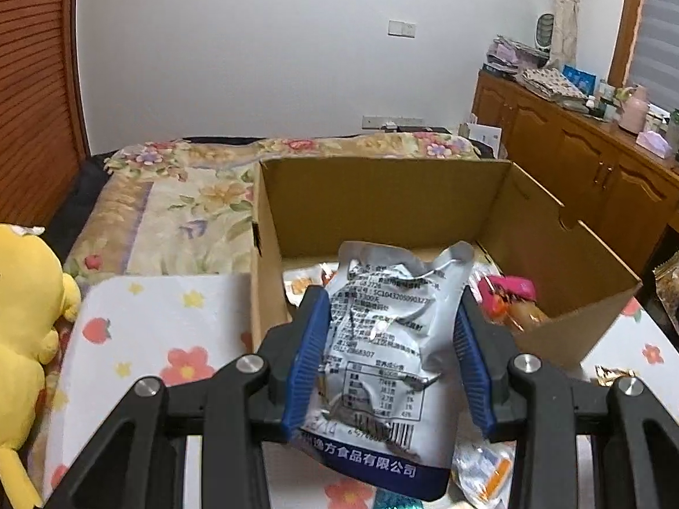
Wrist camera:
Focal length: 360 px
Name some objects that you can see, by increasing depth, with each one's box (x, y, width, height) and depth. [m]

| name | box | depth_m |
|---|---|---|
| pink snack package | [477, 275, 59, 43] | 0.347 |
| cardboard box | [251, 157, 389, 212] | 0.375 |
| pink thermos | [618, 85, 31, 50] | 1.366 |
| wooden cabinet | [542, 116, 74, 111] | 1.506 |
| wooden cabinet | [503, 99, 54, 89] | 1.840 |
| wooden cabinet | [473, 72, 47, 72] | 2.107 |

